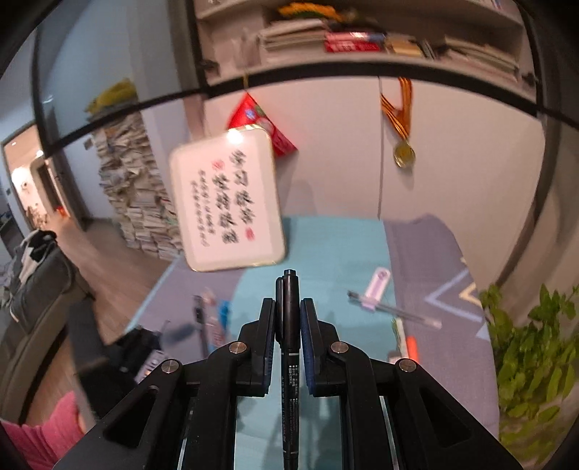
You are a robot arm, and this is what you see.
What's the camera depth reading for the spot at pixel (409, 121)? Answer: ~41.6cm
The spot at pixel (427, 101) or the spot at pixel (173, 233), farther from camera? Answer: the spot at pixel (173, 233)
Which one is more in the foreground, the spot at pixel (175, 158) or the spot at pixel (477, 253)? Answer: the spot at pixel (175, 158)
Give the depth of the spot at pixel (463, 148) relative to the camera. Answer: ~39.5cm
